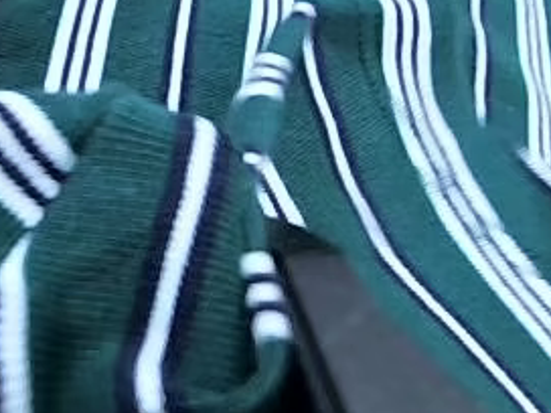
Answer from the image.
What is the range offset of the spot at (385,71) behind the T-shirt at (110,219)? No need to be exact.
About 0.07 m

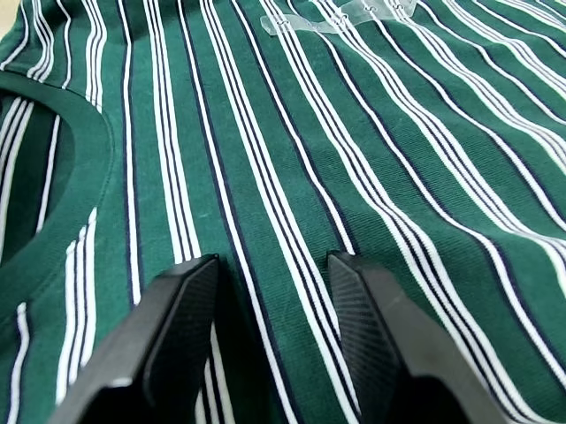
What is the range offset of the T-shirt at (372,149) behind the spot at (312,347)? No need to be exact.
About 0.04 m

